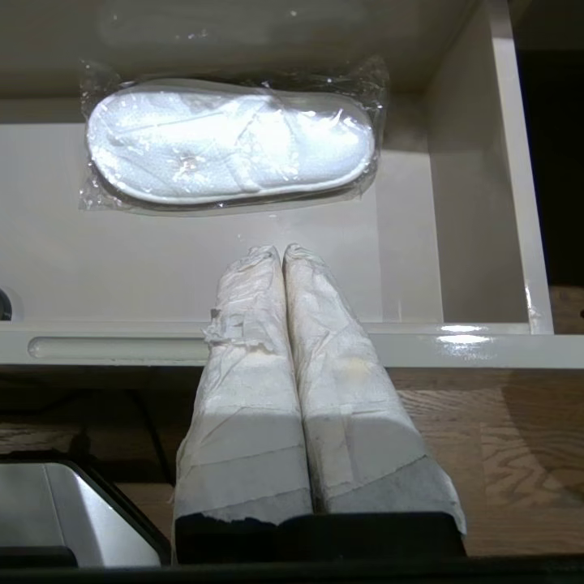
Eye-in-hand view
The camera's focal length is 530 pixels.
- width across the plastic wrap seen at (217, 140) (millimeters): 136
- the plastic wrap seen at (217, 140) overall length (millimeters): 283
